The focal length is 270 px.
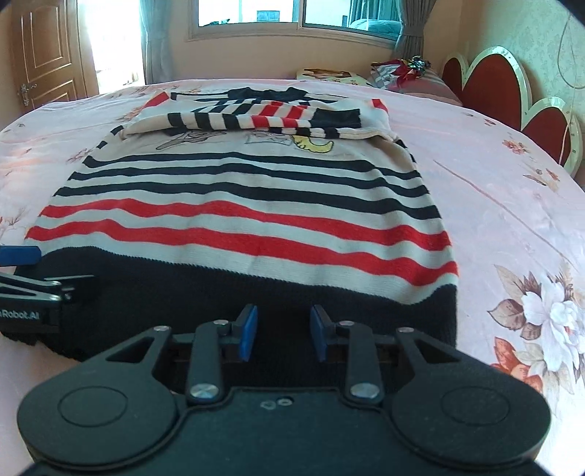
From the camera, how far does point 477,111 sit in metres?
1.23

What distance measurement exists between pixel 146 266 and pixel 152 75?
2187mm

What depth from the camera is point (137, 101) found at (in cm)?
52.5

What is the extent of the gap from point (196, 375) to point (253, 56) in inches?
85.91

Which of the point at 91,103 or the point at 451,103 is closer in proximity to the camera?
the point at 91,103

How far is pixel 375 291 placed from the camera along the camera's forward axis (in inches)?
7.08

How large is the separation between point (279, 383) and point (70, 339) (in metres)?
0.14

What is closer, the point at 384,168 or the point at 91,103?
the point at 384,168

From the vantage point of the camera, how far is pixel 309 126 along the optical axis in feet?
1.16

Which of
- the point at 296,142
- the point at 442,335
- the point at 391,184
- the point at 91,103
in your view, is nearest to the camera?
the point at 442,335

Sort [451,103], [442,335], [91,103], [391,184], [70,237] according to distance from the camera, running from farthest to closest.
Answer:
[451,103], [91,103], [391,184], [70,237], [442,335]

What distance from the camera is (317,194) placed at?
0.830 feet

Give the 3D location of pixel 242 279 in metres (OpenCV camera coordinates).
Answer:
(-0.031, 0.021, 0.184)

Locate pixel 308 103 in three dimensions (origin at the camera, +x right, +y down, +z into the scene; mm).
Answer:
(35, -263, 443)

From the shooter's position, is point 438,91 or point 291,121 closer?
point 291,121

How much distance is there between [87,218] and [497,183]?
52.7 cm

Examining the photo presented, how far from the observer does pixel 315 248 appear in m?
0.21

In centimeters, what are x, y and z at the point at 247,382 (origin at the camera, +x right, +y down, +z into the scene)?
(-2.1, 6.7, 12.5)

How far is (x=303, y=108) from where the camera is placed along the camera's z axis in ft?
1.31

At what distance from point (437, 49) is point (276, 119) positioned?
2.11 metres

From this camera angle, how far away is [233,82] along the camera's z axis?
0.59m

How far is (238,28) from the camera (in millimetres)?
1522

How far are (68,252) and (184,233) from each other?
4.65 inches
